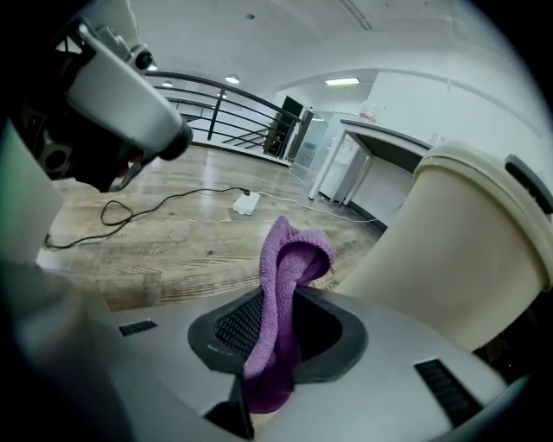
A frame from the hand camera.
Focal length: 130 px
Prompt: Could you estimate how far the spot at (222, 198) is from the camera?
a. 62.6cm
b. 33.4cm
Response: a. 62.6cm

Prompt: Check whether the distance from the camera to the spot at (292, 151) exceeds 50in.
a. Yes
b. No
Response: a. Yes

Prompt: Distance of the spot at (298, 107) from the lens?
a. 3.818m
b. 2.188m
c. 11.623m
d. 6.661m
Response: a. 3.818m

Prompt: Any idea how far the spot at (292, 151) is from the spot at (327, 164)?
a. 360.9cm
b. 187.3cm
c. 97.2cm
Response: b. 187.3cm

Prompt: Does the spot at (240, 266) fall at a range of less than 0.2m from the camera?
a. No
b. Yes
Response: a. No

